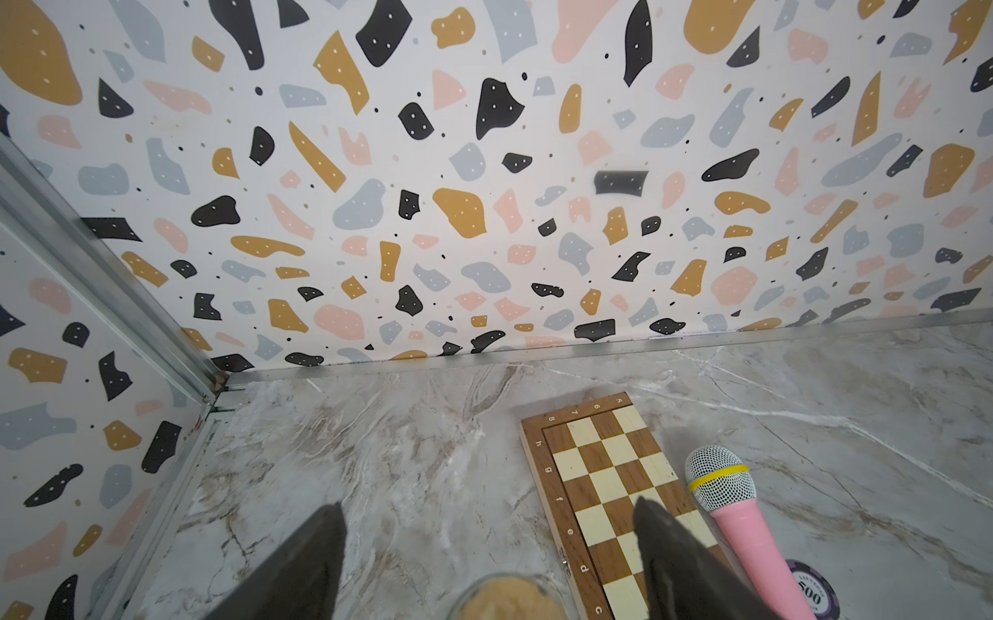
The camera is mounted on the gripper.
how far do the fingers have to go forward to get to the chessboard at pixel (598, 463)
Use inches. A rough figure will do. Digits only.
7

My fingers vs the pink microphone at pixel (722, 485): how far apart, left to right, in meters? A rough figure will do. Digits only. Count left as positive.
-0.20

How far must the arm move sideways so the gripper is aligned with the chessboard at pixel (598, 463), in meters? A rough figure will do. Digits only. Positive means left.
-0.10

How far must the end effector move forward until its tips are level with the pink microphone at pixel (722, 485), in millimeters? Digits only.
140

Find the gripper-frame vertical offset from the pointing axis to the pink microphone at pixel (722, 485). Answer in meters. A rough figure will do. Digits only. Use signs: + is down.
0.16

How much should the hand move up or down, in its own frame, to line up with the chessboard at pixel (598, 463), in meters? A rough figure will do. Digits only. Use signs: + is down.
0.17

